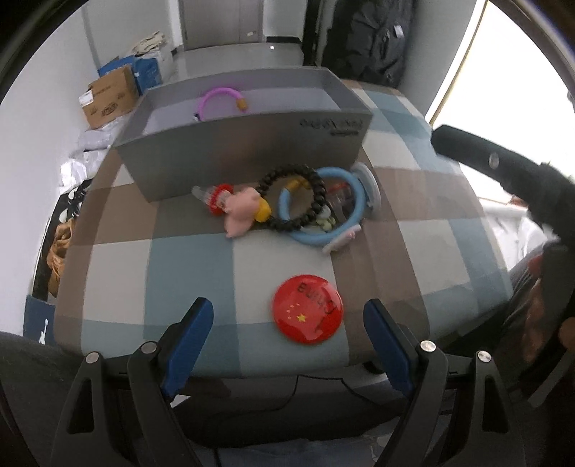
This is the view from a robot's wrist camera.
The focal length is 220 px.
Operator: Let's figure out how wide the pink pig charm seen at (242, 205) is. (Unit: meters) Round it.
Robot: That'd be about 0.02 m.
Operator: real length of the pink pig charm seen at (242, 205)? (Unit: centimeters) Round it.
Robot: That's around 3 cm.
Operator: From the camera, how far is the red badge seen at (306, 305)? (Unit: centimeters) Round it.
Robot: Close to 12 cm.
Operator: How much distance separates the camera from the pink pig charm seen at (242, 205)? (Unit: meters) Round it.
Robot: That's 0.13 m.
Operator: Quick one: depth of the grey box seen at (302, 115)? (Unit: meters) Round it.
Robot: It's roughly 0.12 m from the lens.
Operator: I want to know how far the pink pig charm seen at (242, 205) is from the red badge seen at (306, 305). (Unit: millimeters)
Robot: Best guess: 69 mm.
